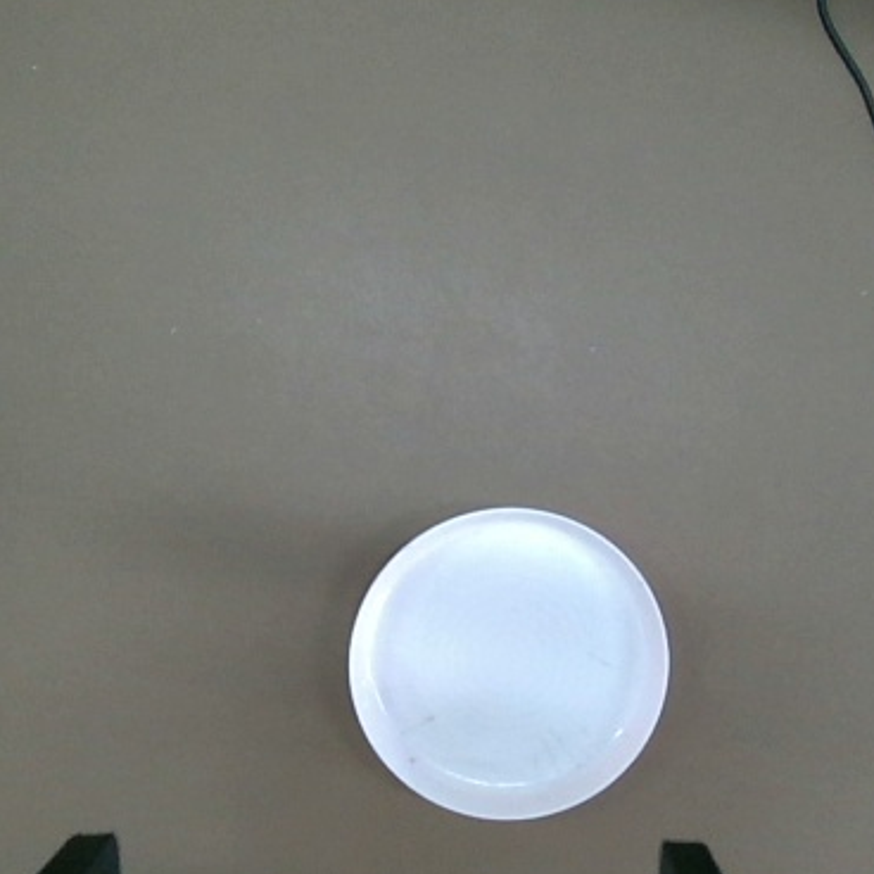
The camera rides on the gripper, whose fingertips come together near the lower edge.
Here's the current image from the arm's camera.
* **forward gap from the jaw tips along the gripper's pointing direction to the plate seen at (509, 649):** 37.4 cm
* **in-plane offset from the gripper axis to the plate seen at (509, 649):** Right: 4.4 cm, down: 5.5 cm
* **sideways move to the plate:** Right: 4.4 cm
